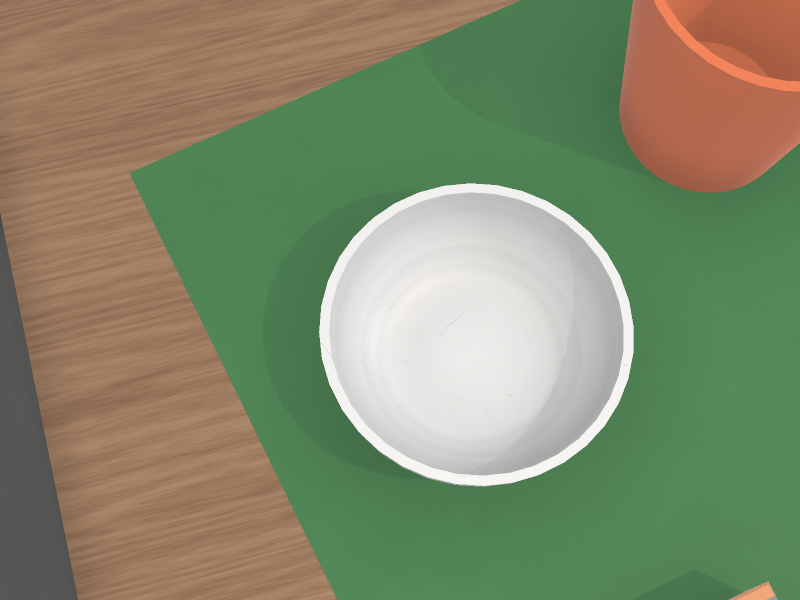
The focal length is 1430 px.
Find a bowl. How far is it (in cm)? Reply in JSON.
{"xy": [476, 334], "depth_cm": 46.0}
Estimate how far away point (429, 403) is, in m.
0.452
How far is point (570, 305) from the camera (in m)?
0.456
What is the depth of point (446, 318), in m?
0.461
